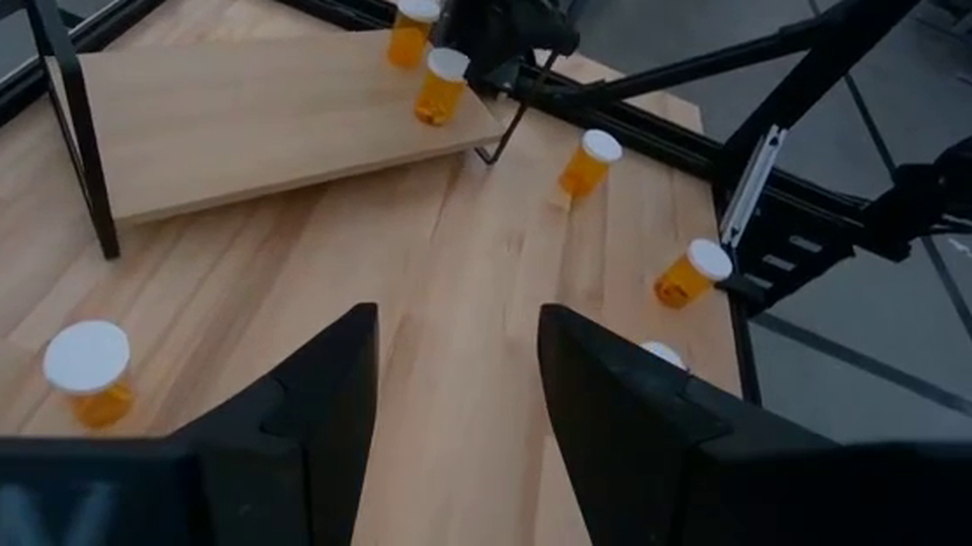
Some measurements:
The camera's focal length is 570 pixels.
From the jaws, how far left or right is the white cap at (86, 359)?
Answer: About 20.2 cm to the left.
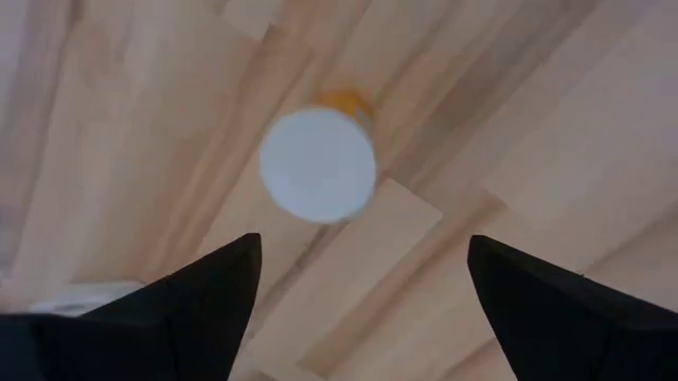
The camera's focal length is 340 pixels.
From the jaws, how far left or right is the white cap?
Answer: About 1.8 cm to the left.
